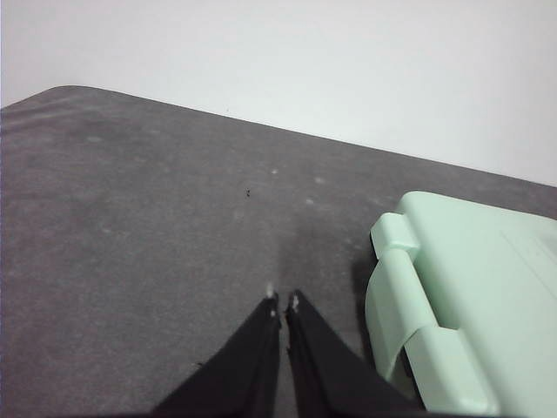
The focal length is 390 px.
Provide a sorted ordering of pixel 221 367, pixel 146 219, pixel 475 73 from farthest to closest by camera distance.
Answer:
pixel 475 73 → pixel 146 219 → pixel 221 367

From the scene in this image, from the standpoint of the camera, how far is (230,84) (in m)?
0.672

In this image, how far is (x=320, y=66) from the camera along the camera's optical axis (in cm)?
65.7

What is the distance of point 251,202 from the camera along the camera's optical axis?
0.451 m

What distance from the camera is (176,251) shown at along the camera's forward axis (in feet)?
1.135

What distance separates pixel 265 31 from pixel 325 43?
9.8cm

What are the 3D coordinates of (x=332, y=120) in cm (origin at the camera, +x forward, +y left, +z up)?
(70.3, -8.5, 15.8)

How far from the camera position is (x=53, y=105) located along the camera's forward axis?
0.570 metres

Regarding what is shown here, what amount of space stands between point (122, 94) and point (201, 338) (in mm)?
545

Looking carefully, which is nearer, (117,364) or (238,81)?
(117,364)

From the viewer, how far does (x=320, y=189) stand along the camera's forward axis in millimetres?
523

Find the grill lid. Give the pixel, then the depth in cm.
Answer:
(470, 288), 23.7 cm

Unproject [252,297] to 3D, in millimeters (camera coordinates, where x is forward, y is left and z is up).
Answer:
(318, 26, -71)

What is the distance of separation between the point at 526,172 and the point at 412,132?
0.242 m

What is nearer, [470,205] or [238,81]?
[470,205]

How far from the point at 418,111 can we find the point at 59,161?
557mm

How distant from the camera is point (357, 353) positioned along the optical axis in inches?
11.44

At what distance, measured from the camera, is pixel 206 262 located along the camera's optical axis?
342mm
